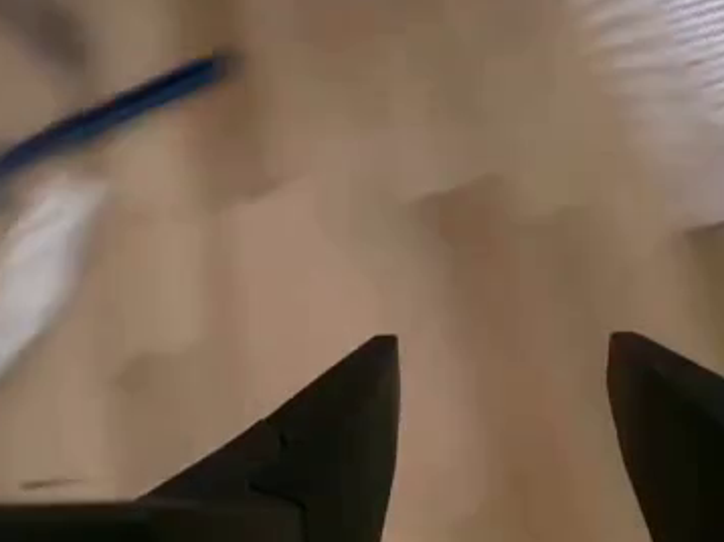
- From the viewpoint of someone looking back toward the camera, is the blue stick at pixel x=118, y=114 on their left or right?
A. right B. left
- A
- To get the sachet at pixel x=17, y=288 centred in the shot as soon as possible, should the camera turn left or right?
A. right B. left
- B
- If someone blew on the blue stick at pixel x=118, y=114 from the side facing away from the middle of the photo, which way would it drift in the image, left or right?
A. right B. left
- A
